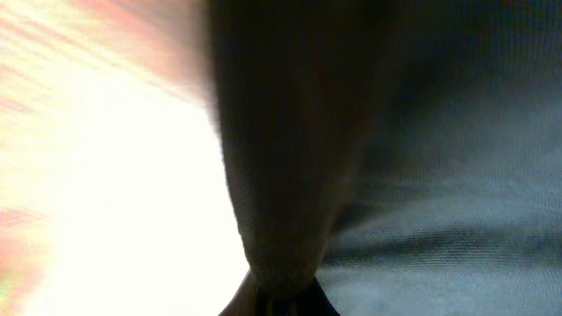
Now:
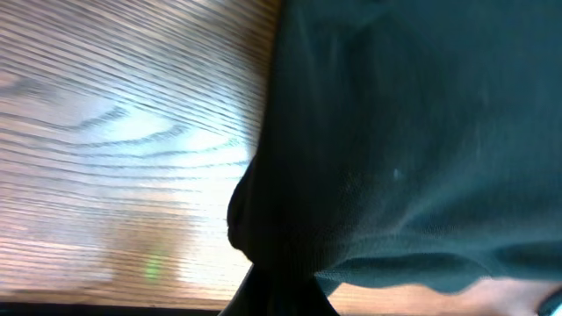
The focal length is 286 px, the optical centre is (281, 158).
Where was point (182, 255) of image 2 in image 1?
out of view
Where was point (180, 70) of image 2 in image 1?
out of view
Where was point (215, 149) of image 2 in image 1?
out of view
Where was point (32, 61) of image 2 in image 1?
out of view
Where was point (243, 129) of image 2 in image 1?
out of view
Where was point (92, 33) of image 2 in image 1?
out of view
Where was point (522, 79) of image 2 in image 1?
[474, 142]
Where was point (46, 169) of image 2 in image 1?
out of view
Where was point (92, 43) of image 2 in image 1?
out of view
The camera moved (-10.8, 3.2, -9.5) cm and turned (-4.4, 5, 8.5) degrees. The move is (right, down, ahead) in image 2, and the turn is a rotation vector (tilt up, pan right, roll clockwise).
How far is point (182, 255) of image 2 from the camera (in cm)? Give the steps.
In image 1: out of view, so can't triangulate
Depth ≈ 22.7 cm
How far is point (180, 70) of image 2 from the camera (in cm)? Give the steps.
In image 1: out of view, so can't triangulate
Depth ≈ 13.7 cm
